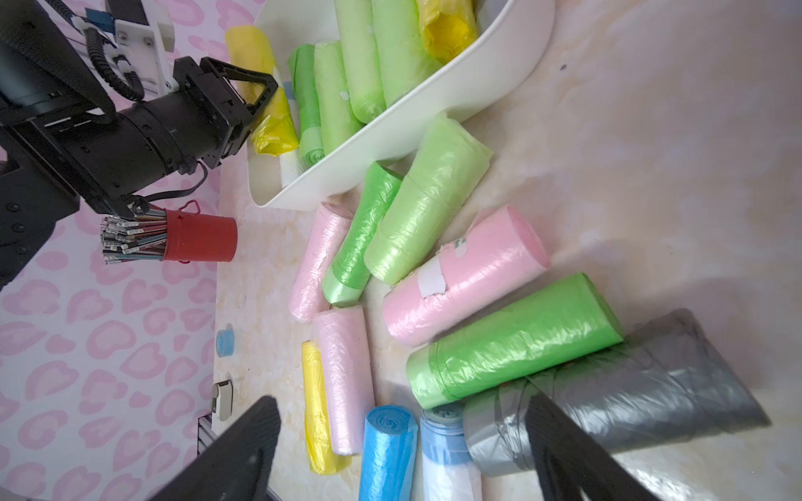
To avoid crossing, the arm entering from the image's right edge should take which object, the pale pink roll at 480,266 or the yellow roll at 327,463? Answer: The pale pink roll.
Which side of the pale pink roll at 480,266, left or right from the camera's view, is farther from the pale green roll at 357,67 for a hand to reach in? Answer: Right.
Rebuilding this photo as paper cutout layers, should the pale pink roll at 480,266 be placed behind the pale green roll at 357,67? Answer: No.
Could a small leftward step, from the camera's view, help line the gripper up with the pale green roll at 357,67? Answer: Yes.
